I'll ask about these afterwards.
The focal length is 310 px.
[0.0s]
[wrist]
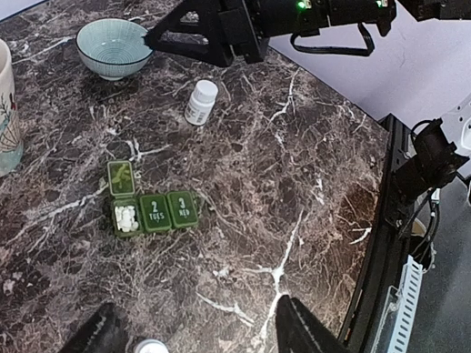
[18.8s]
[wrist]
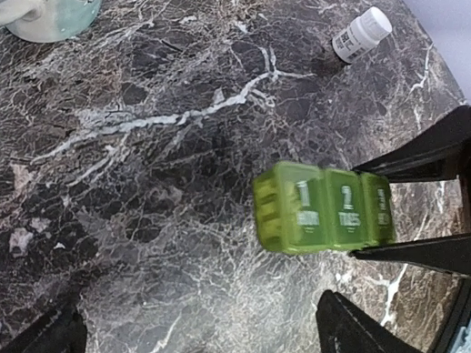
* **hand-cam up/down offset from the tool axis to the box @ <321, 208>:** 1 cm up
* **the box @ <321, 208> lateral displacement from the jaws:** 5 cm right
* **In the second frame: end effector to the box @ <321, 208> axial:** 5 cm
